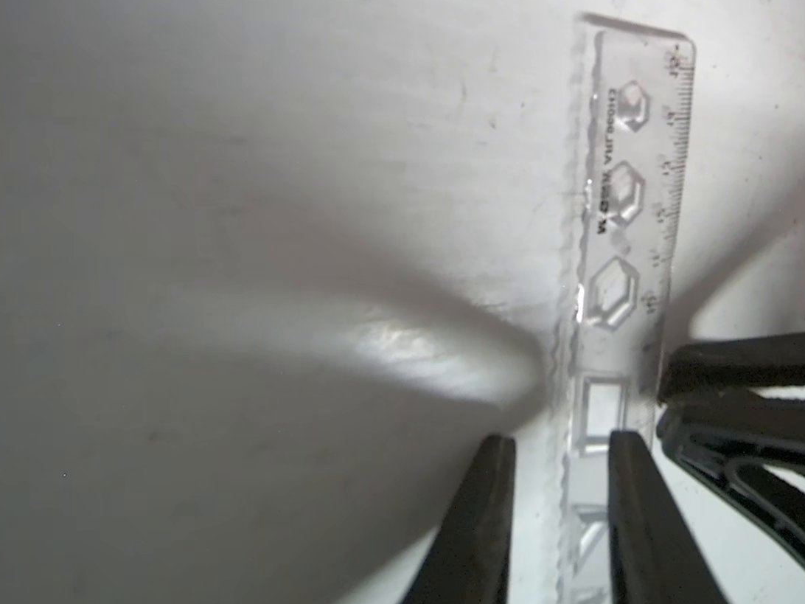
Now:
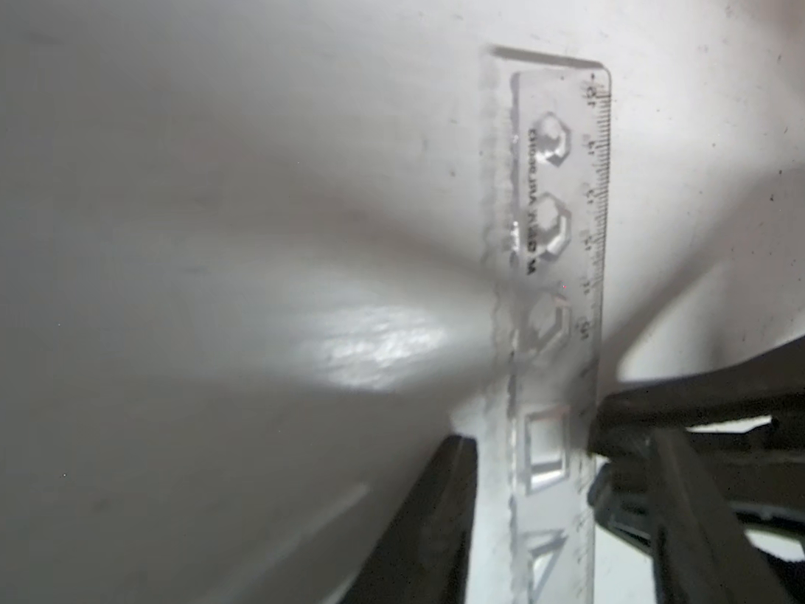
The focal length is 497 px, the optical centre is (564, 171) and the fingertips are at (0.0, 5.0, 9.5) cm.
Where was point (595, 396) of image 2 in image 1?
[659, 364]
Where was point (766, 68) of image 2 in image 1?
out of view
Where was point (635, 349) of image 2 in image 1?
[701, 315]
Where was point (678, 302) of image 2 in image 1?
[739, 276]
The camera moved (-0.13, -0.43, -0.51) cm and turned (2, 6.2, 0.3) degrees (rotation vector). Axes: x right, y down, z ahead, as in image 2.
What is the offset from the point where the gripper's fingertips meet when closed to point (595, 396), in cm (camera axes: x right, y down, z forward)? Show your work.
In image 1: (659, 364)
Lens distortion: small, but non-square pixels can throw off triangulation
Depth by eye ≈ 11.6 cm
Right of the camera ≈ 0.7 cm
Down from the camera ≈ 4.9 cm
From the fingertips = (right, down, depth) - fingertips = (0.7, 4.9, 11.6) - (0.0, 5.0, 9.5) = (0.7, -0.1, 2.1) cm
Would closing now pinch that exact spot? no
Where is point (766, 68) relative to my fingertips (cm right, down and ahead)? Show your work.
In image 1: out of view, so can't triangulate
Depth by eye ≈ 15.1 cm
Right of the camera ≈ 6.2 cm
Down from the camera ≈ -2.9 cm
From the fingertips = (right, down, depth) - fingertips = (6.2, -2.9, 15.1) - (0.0, 5.0, 9.5) = (6.2, -7.9, 5.6) cm
Would closing now pinch that exact spot? no
